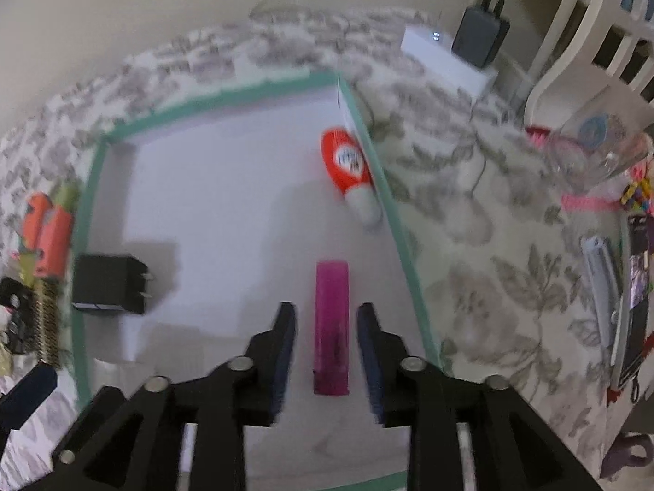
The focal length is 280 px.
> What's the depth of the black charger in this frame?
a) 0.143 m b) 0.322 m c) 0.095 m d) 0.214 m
a
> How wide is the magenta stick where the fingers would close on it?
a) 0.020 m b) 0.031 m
a
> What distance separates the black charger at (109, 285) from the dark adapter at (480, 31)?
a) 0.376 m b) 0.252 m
a
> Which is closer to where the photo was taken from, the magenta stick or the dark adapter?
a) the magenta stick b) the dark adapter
a
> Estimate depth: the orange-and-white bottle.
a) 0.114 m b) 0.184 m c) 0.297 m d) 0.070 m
b
